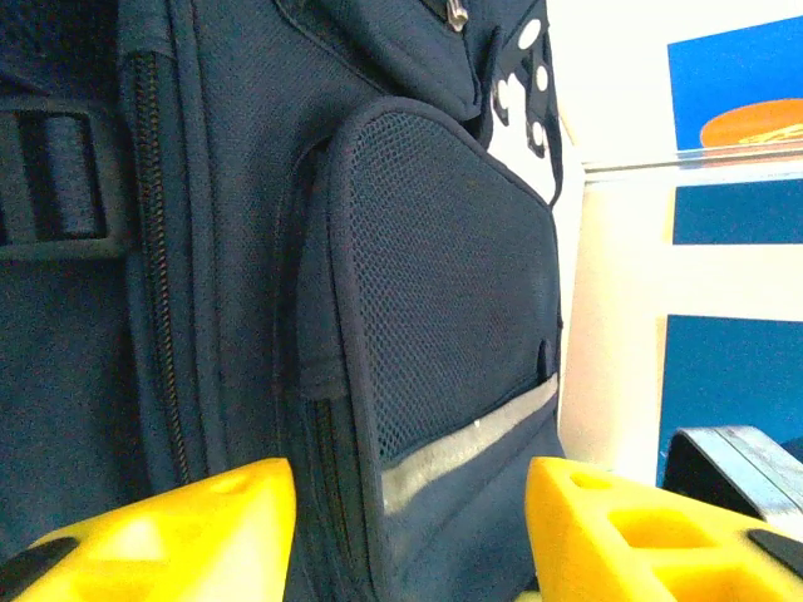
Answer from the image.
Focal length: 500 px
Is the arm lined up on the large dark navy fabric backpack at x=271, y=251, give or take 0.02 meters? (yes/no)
no
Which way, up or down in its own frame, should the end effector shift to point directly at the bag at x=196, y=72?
up
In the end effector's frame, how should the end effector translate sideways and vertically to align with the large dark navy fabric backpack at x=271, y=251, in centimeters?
left by 3.2, up by 3.2
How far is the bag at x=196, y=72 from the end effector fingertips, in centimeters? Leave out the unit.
9.1
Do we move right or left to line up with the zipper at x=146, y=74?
left
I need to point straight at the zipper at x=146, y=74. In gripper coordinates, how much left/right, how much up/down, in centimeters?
left by 5.1, up by 7.0
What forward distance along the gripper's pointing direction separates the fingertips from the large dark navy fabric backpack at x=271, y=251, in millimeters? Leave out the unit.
39
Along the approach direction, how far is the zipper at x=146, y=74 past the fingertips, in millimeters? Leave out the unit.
35
